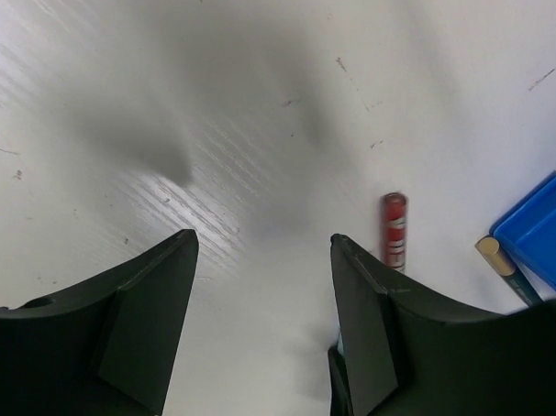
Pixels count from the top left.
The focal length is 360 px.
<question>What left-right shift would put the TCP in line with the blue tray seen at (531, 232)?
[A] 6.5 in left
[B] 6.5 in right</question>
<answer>[B]</answer>
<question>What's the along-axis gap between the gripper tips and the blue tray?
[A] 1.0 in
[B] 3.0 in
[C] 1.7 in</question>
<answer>[C]</answer>
